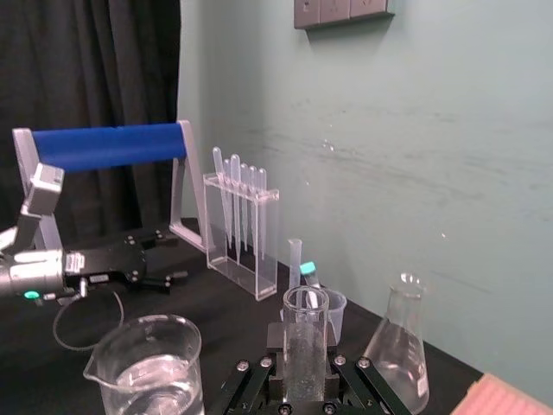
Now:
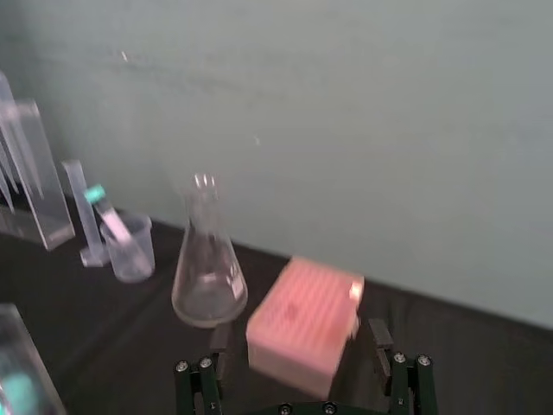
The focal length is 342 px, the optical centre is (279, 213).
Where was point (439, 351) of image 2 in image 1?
out of view
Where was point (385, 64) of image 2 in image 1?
out of view
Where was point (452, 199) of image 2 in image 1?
out of view
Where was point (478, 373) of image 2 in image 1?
out of view
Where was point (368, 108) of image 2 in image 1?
out of view
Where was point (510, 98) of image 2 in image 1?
out of view
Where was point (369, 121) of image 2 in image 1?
out of view
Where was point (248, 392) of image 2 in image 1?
out of view
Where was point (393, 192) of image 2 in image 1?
out of view
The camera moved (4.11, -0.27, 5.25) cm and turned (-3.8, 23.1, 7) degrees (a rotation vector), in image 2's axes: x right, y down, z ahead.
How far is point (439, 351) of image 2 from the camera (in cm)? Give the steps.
In image 1: out of view, so can't triangulate
Estimated depth ≈ 44.3 cm
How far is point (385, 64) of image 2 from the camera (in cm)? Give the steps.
In image 1: out of view, so can't triangulate
Estimated depth ≈ 42.7 cm
